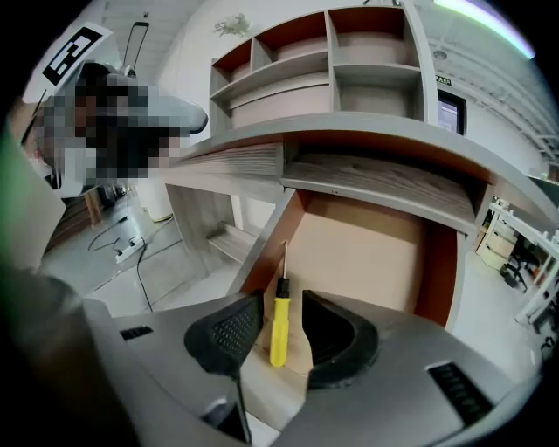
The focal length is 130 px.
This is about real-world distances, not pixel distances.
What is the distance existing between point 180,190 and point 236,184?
0.553 m

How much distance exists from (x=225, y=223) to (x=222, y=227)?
0.040m

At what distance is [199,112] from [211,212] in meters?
0.704

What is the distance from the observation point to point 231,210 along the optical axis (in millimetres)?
797

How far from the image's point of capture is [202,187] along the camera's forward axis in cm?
25.1

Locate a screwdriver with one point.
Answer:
(278, 329)

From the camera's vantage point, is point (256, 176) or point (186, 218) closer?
point (256, 176)

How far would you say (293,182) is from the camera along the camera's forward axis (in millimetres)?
125

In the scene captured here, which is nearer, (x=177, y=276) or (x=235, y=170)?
(x=235, y=170)

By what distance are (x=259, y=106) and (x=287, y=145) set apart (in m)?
0.651

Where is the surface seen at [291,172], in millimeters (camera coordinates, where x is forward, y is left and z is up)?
(129, -9, 53)

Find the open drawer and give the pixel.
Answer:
(366,254)

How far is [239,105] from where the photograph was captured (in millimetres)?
559

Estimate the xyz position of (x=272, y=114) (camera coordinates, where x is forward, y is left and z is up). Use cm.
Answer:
(51.0, 4.7, 51.3)

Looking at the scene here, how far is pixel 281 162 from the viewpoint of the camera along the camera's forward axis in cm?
12.9

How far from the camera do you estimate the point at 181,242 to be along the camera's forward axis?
66.4cm

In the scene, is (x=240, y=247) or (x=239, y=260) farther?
(x=240, y=247)

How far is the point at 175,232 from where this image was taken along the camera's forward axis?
2.476 ft

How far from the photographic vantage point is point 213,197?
26.94 inches
